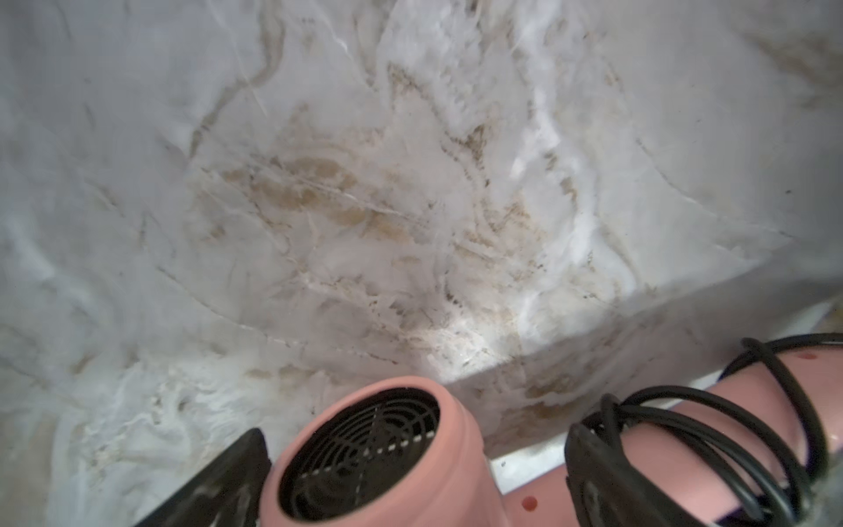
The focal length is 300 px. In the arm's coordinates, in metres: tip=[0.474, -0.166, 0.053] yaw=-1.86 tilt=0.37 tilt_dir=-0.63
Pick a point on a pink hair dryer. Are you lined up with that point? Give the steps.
Pink hair dryer: pixel (753, 418)
Where the gripper would land: (406, 385)
Offset right in the image ≈ 0.127 m
Offset up in the image ≈ -0.002 m
Image right, in the arm's axes = (cos(yaw), sin(yaw)) = (cos(-1.86), sin(-1.86)) = (-0.285, -0.958)
Image up, in the arm's axes = (-sin(yaw), cos(yaw)) = (0.958, -0.285)
Move = offset right · image right + offset up · image up = 0.127 · (-0.285, -0.958) + (-0.002) · (0.958, -0.285) = (-0.038, -0.121) m
Target = tip + move = (0.474, -0.166) + (-0.038, -0.121) = (0.436, -0.287) m
Distance to move = √((-0.038)² + (-0.121)²) = 0.127 m
Lined up (within 0.02 m)? 0.127 ≥ 0.02, so no
